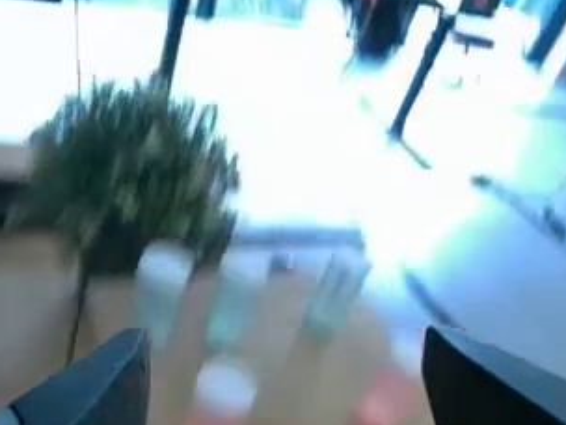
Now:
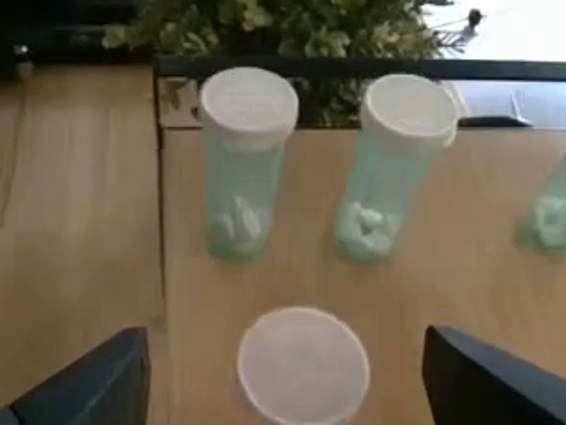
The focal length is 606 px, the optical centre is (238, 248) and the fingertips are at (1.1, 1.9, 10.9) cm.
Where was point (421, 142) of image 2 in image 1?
[254, 283]
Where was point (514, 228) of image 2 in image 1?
[299, 327]
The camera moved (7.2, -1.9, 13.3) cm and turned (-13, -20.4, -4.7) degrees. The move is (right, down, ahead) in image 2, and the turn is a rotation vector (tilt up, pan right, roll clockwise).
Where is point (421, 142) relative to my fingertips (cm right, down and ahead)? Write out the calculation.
In image 1: (254, 283)
Lens distortion: small
Corrected for the turn = (254, 283) rotated by (13, 20.4, 4.7) degrees = (487, 151)
Parallax in x = 487 - 421 = 66 px
Pixels from centre = 487 - 238 = 249 px
Depth = (focal length * move right - pixels from centre * move ahead) / parallax = (606 * 7.2 - 249 * 13.3) / 66 = (4363.2 - 3311.7) / 66 = 1051.5 / 66 = 15.9 cm
Right of the camera = (x - centre x) * depth / focal length = (421 - 238) * 15.9 / 606 = 4.8 cm
Down from the camera = (y - centre y) * depth / focal length = (142 - 248) * 15.9 / 606 = -2.8 cm
From the fingertips = (right, down, depth) - fingertips = (4.8, -2.8, 15.9) - (1.1, 1.9, 10.9) = (3.7, -4.7, 5.0) cm
Would the fingertips close on that exact spot? no
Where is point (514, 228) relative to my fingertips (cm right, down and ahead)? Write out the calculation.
In image 1: (299, 327)
Lens distortion: small
Corrected for the turn = (299, 327) rotated by (13, 20.4, 4.7) degrees = (533, 203)
Parallax in y = 203 - 228 = -25 px
Pixels from centre = 203 - 248 = -45 px
Depth = (focal length * move down - pixels from centre * move ahead) / parallax = (606 * (-1.9) - (-45) * 13.3) / (-25) = (-1151.4 - (-598.5)) / (-25) = -552.9 / (-25) = 22.1 cm
Right of the camera = (x - centre x) * depth / focal length = (514 - 238) * 22.1 / 606 = 10.1 cm
Down from the camera = (y - centre y) * depth / focal length = (228 - 248) * 22.1 / 606 = -0.7 cm
From the fingertips = (right, down, depth) - fingertips = (10.1, -0.7, 22.1) - (1.1, 1.9, 10.9) = (9.0, -2.6, 11.2) cm
Would the fingertips close on that exact spot? no
